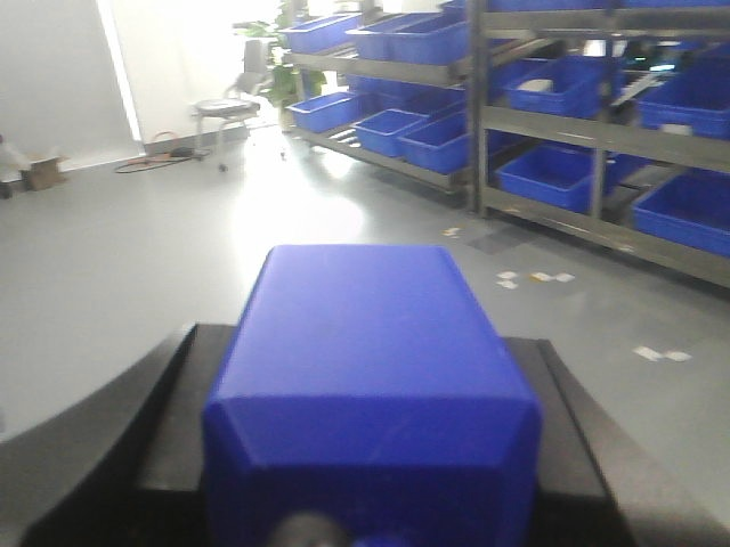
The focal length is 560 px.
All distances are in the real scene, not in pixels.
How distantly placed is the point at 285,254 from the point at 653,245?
2.265 metres

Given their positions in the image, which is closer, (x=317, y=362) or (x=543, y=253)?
(x=317, y=362)

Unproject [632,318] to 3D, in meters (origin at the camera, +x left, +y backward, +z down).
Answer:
(-0.956, -1.929, 0.240)

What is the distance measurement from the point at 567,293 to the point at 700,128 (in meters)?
0.702

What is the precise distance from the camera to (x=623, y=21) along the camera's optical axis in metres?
1.924

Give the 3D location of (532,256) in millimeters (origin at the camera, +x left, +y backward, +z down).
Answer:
(-771, -2406, 39)

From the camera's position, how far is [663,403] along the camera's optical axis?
1552 mm

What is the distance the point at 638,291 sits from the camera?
6.820 ft

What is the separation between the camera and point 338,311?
0.091 metres

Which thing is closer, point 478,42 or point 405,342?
point 405,342

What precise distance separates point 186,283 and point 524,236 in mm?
1528

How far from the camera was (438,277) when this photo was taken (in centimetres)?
10.3

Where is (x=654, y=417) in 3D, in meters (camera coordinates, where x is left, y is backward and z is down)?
(-0.805, -1.510, 0.452)

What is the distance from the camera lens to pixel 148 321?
2185mm

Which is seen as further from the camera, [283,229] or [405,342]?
[283,229]

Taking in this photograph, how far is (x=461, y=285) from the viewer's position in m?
0.104

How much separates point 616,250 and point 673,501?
100.58 inches

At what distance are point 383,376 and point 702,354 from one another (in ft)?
6.499

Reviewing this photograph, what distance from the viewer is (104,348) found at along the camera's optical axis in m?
2.049

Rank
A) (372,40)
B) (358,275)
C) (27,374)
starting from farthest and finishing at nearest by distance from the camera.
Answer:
(372,40)
(27,374)
(358,275)

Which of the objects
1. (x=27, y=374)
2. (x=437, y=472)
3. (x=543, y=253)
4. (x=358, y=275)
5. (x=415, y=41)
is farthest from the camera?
(x=415, y=41)

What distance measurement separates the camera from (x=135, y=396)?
8.3cm

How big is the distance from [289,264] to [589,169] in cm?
265.9
